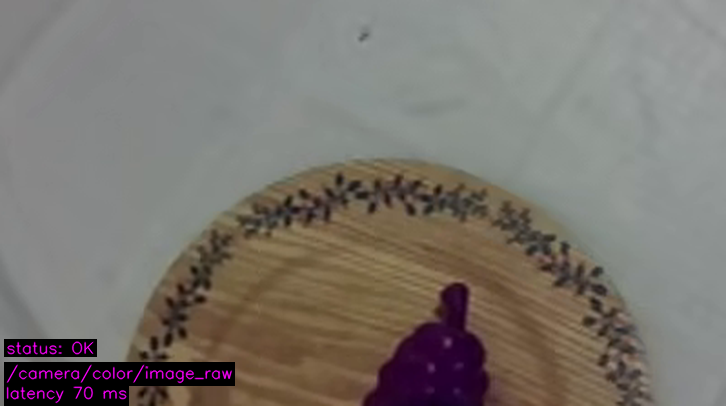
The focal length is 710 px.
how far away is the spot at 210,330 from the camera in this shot about 45.2 cm
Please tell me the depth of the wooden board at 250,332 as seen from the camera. about 44.7 cm
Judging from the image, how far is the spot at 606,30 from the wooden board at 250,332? about 31.3 cm
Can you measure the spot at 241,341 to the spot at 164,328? about 5.7 cm
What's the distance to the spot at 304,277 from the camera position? about 45.0 cm
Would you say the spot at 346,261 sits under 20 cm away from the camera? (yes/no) no
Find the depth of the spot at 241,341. about 44.6 cm
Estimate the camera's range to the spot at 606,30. about 45.3 cm
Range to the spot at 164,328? about 45.9 cm
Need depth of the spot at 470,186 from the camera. about 43.7 cm
